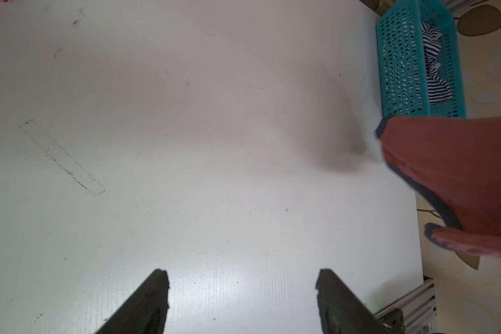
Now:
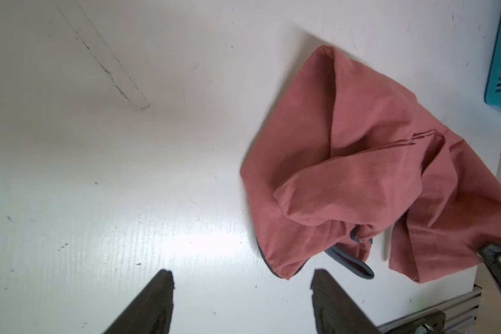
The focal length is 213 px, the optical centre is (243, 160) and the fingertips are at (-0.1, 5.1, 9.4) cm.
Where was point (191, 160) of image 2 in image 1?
[143, 223]
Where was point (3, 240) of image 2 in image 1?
out of view
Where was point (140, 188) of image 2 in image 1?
[102, 255]
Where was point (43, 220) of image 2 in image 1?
[21, 298]
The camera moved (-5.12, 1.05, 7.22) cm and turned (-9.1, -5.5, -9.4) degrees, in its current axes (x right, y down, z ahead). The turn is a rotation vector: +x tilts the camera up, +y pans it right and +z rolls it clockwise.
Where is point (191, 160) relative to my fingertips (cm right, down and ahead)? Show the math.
Match in image 1: (143, 223)
Lens distortion: small
Corrected for the turn = (143, 223) rotated by (9.1, 5.5, 9.4) degrees = (164, 172)
Parallax in x = 164 - 191 = -27 px
Pixels from centre = 164 - 243 = -79 px
Depth = (focal length * move right - pixels from centre * move ahead) / parallax = (213 * (-5.12) - (-79) * 7.22) / (-27) = (-1090.56 - (-570.38)) / (-27) = -520.18 / (-27) = 19.3 cm
Right of the camera = (x - centre x) * depth / focal length = (191 - 243) * 19.3 / 213 = -4.7 cm
Down from the camera = (y - centre y) * depth / focal length = (160 - 160) * 19.3 / 213 = 0.0 cm
Offset = (right, down, depth) - fingertips = (-4.7, 0.0, 19.3) - (-0.1, 5.1, 9.4) = (-4.6, -5.1, 9.9) cm
Between the fingers? no
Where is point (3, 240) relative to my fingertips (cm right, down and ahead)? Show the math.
Match in image 1: out of view, so can't triangulate
Depth by eye ≈ 14.3 cm
Right of the camera ≈ -16.2 cm
Down from the camera ≈ 5.0 cm
Offset = (right, down, depth) - fingertips = (-16.2, 5.0, 14.3) - (-0.1, 5.1, 9.4) = (-16.1, -0.1, 4.9) cm
Between the fingers? no
